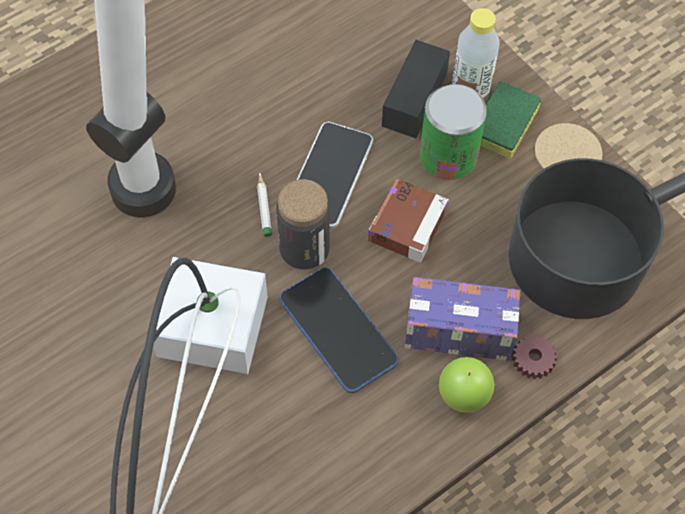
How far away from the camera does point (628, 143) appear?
2372mm

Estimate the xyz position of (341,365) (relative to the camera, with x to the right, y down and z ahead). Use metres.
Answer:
(-0.001, 0.126, 1.393)

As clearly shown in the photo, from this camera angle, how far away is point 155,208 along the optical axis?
148.2 cm

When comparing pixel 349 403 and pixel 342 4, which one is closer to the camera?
pixel 349 403

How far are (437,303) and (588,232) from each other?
0.801 ft

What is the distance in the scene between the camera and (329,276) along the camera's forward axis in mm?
1449

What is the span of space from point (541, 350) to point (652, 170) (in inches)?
41.36

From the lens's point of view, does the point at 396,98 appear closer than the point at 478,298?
No

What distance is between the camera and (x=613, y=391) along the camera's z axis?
211.9 centimetres

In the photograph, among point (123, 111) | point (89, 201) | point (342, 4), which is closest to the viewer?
point (123, 111)

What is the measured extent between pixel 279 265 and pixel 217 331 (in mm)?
151

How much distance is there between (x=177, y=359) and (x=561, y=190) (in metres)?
0.511

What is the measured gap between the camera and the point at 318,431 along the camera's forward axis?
4.473 feet

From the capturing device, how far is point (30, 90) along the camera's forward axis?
1.587 meters

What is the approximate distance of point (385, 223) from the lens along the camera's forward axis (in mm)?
1462

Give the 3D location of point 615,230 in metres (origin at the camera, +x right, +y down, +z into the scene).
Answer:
(0.338, -0.033, 1.488)

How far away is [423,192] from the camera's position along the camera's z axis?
4.868 feet

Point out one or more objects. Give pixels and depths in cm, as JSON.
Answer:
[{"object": "phone", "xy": [338, 330], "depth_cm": 141.5}, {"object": "gear", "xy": [539, 349], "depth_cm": 140.0}]
